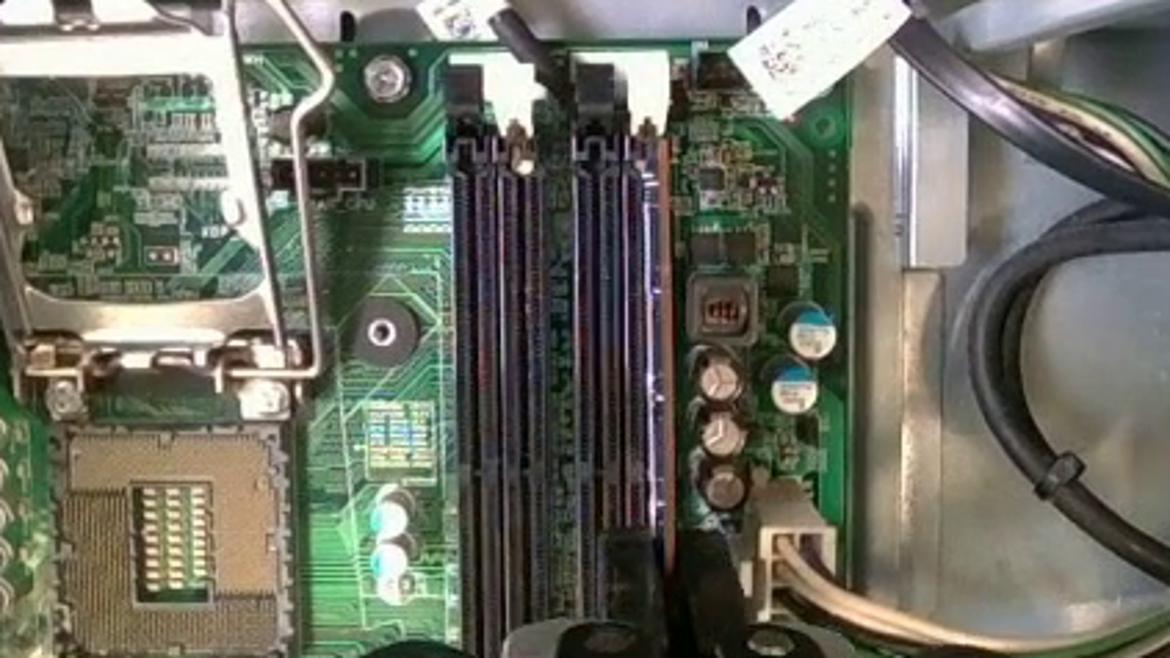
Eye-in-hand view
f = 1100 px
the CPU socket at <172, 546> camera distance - 191 mm.
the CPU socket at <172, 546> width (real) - 41 mm.
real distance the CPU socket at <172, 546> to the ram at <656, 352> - 92 mm.
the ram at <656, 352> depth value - 180 mm.
